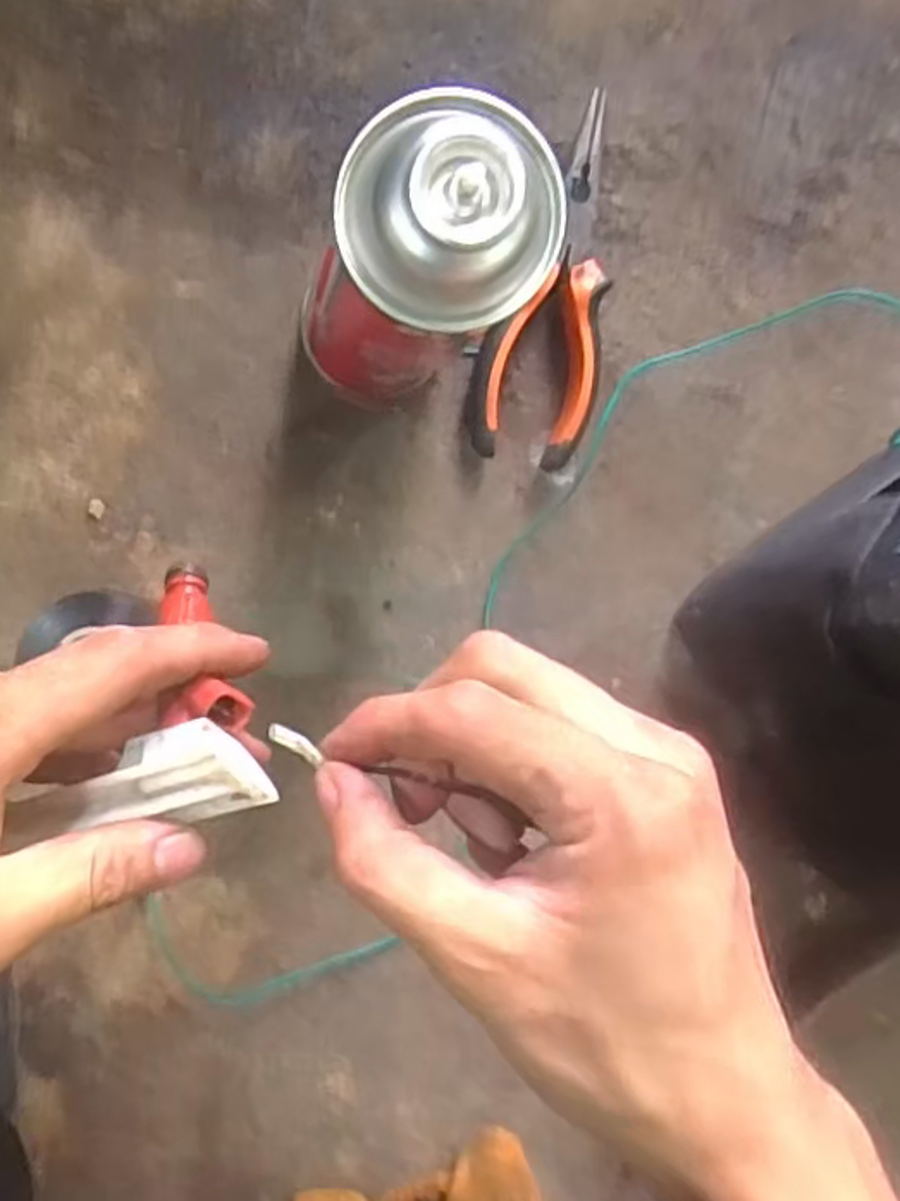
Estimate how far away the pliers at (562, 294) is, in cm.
43.6
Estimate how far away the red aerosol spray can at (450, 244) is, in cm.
35.3
